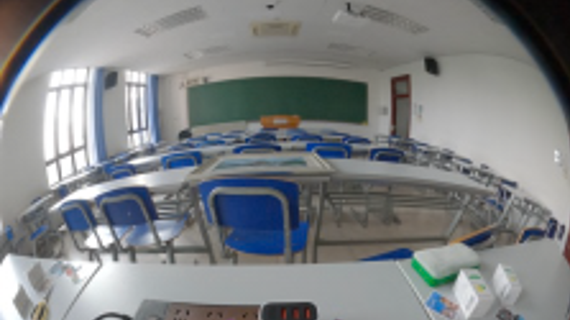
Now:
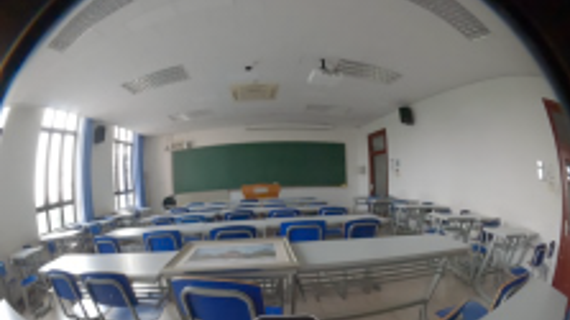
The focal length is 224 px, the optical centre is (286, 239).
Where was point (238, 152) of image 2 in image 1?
[257, 85]
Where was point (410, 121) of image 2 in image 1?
[435, 72]
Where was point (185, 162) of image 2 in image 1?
[201, 97]
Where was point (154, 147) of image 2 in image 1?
[169, 85]
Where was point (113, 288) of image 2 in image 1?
[132, 203]
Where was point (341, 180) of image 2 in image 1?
[362, 118]
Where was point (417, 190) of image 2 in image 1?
[439, 137]
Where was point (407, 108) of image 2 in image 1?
[433, 60]
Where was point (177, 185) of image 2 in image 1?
[193, 119]
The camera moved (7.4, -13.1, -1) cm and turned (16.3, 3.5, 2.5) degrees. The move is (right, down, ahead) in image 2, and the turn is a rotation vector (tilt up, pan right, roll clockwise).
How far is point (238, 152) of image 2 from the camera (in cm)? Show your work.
Match in image 1: (257, 85)
Lens distortion: too large to triangulate
Depth ≈ 625.3 cm
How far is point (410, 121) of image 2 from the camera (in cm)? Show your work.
Match in image 1: (435, 72)
Lens distortion: too large to triangulate
Depth ≈ 400.6 cm
